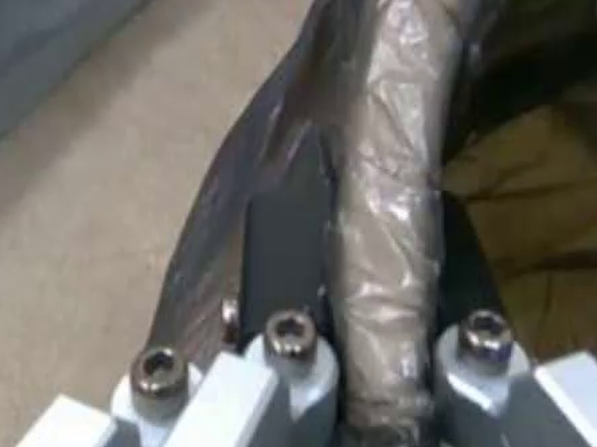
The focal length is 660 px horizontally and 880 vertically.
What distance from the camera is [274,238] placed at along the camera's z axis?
12.3 centimetres

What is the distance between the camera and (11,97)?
678 mm

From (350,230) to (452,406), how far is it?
27mm

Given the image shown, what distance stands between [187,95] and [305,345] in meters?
0.75

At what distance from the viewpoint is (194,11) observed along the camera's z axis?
3.066ft

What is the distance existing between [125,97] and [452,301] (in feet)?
2.44

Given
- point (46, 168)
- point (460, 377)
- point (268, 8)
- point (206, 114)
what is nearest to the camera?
point (460, 377)

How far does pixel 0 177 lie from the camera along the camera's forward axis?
694 mm

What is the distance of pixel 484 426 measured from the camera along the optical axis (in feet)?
0.32

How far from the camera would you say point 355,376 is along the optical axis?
0.344ft

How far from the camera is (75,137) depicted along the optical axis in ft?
2.46

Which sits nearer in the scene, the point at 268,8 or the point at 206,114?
the point at 206,114

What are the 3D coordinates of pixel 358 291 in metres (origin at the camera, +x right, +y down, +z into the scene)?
(0.010, 0.008, 0.108)

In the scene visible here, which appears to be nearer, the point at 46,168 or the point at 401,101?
the point at 401,101

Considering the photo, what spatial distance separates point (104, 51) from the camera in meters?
0.84

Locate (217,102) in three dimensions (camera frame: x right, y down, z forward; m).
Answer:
(-0.104, -0.117, 0.831)

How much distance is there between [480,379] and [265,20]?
892mm

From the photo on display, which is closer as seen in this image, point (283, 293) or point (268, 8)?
point (283, 293)

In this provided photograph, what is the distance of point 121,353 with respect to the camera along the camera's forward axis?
60.8cm

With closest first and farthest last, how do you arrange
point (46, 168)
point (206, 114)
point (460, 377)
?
point (460, 377)
point (46, 168)
point (206, 114)

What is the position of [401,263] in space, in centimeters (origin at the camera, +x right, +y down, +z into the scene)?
(1.7, 0.5, 10.8)

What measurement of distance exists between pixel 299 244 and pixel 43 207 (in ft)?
2.06
